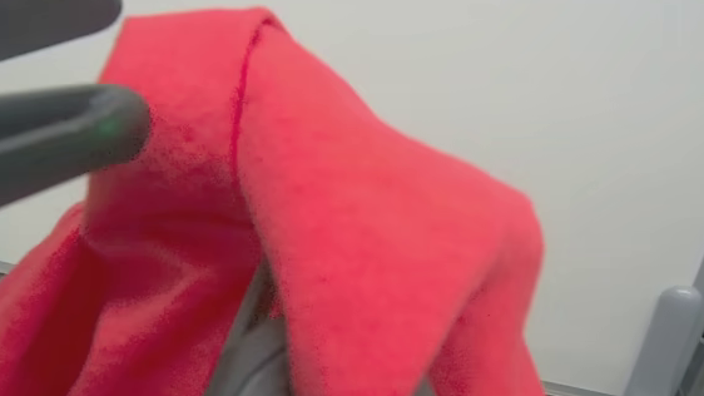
Depth of pixel (544, 23) from the viewer?
Approx. 561 mm.

Camera distance of pixel (92, 64)?
Approx. 677 mm.

Say the depth of pixel (395, 15).
Approx. 586 mm.

From where this photo was taken, how far away is pixel (563, 189)?
Approx. 624 mm.

Give the 3D distance separating pixel (574, 277) and pixel (525, 161).
Approx. 145 mm.

What's the spatial distance between pixel (618, 261) and pixel (563, 189)?
Approx. 100 mm.

How far off is pixel (574, 277) from whoever took this picture?
Approx. 663 mm.

